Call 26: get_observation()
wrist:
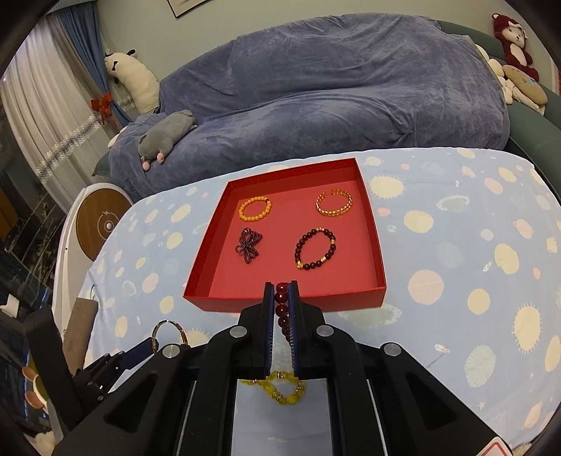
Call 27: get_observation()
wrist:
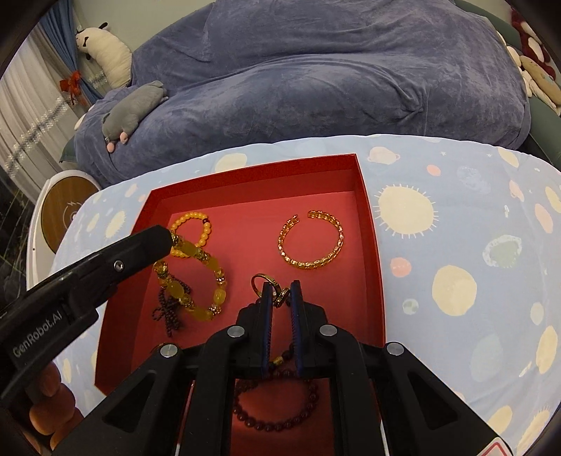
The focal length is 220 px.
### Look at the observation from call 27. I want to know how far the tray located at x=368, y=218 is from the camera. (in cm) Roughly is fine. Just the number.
14

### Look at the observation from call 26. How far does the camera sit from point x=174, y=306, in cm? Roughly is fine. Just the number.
31

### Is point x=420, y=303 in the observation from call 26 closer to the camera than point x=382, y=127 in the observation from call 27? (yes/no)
yes

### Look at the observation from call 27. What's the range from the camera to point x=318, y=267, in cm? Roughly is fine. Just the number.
18

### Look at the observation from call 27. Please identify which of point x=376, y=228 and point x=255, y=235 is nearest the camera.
point x=376, y=228

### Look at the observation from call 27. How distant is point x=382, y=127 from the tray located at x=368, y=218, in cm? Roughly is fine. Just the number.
63

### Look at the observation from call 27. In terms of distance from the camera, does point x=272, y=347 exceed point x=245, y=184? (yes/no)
no

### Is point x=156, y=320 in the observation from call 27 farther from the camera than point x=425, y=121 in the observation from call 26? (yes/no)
no

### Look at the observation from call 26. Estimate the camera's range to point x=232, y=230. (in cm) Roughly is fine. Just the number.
38

